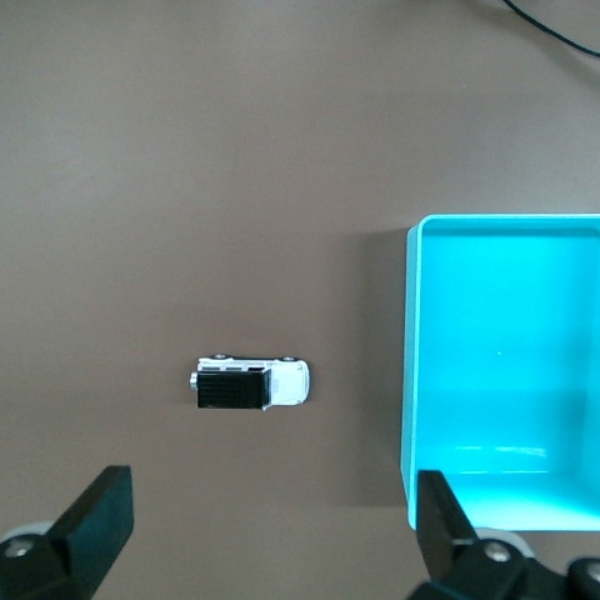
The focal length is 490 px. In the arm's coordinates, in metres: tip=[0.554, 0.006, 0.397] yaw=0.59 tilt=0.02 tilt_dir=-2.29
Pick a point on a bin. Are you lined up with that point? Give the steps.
Bin: at (413, 376)
Spot straight below the gripper: (303, 311)
Error right in the picture ≈ 0.109 m
Error up in the picture ≈ -0.054 m
Picture right, in the arm's axes = (cos(yaw), sin(yaw)) = (cos(0.59), sin(0.59)) = (0.831, 0.556)
Picture up, in the arm's axes = (-sin(yaw), cos(yaw)) = (-0.556, 0.831)
Move = error right * picture right + error up * picture up = 0.109 * (0.831, 0.556) + (-0.054) * (-0.556, 0.831) = (0.121, 0.016) m
Target = tip + move = (0.554, 0.006) + (0.121, 0.016) = (0.675, 0.022) m
Distance to move = sqrt(0.121^2 + 0.016^2) = 0.122 m
Lined up (within 0.02 m)? 0.122 >= 0.02, so no
